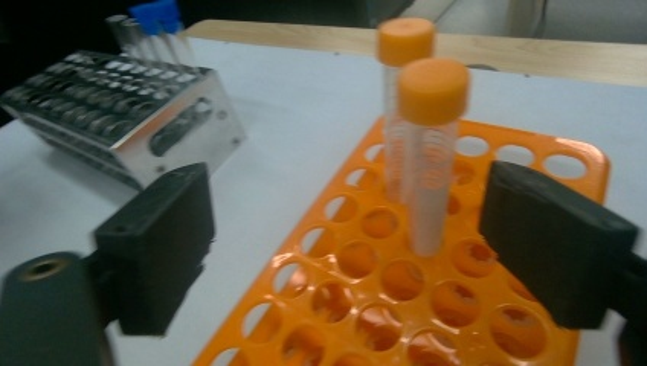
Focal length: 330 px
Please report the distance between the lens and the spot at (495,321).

approx. 0.123 m

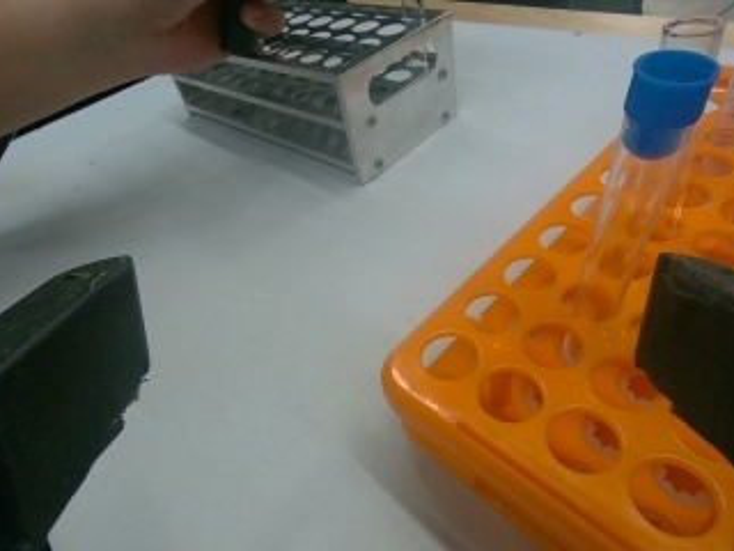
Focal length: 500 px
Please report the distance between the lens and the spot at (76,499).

approx. 0.202 m

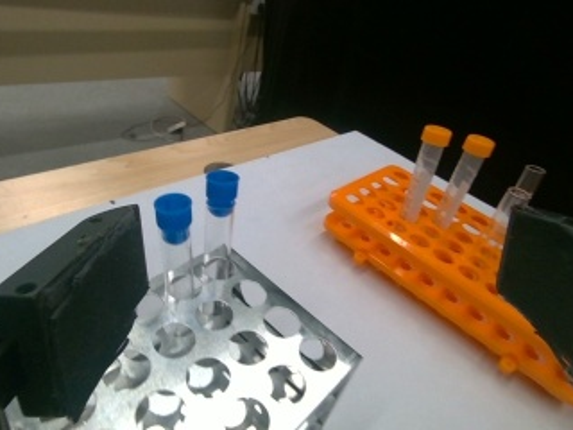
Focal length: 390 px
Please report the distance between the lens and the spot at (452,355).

approx. 0.298 m

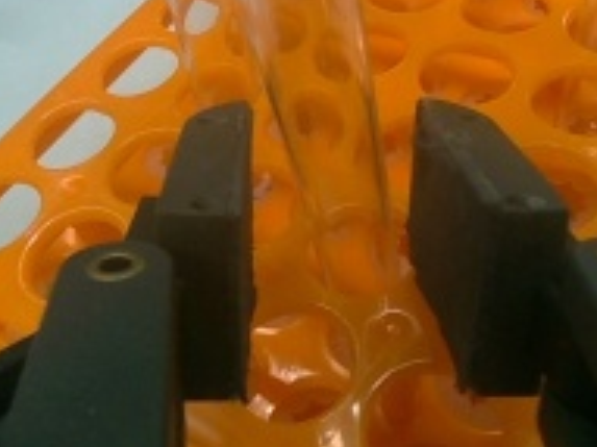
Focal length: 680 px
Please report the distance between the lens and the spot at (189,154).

approx. 0.087 m

